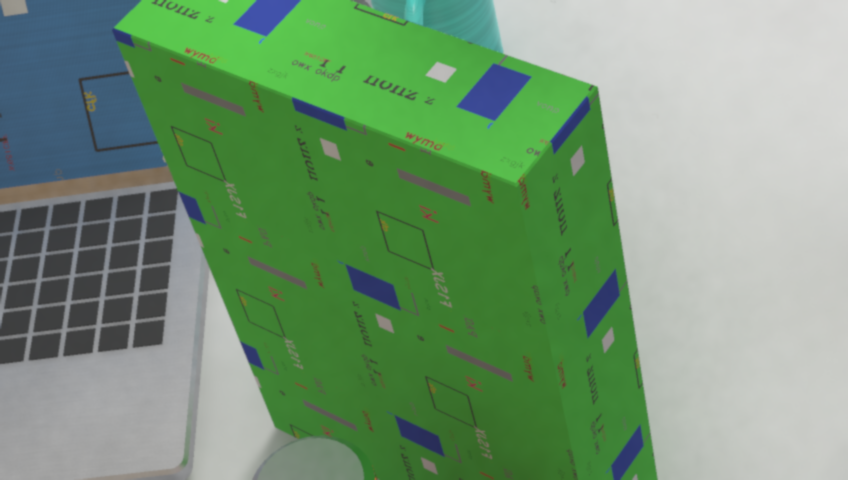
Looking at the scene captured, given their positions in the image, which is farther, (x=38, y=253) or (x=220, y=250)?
(x=38, y=253)

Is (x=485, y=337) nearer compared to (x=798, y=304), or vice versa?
(x=485, y=337)

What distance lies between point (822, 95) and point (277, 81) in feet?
1.396

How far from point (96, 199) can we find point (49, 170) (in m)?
0.032

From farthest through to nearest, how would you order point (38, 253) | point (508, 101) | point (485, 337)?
point (38, 253) → point (485, 337) → point (508, 101)

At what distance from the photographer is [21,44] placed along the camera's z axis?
1.034 m

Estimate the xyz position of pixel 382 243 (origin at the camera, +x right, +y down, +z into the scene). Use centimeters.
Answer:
(-1.6, 0.1, 73.5)

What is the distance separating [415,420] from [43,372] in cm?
24.3

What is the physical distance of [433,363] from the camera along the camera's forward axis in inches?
30.90

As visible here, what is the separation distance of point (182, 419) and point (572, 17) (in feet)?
1.133

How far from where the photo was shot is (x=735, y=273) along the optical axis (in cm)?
95.7

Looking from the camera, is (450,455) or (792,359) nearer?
(450,455)

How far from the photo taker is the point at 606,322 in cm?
75.1

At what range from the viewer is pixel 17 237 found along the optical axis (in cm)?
104.9

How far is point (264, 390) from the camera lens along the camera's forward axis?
0.917 metres

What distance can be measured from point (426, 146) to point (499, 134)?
0.087ft

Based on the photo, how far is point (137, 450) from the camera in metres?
0.936

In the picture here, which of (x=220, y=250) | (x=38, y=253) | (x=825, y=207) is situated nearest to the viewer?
(x=220, y=250)

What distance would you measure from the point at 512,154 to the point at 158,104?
178 mm

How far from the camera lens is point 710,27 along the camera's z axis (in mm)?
1079

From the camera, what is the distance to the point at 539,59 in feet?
3.565

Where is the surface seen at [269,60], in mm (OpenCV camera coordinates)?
(-59, -68, 712)

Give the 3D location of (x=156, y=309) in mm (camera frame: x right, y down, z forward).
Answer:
(-142, 37, 995)
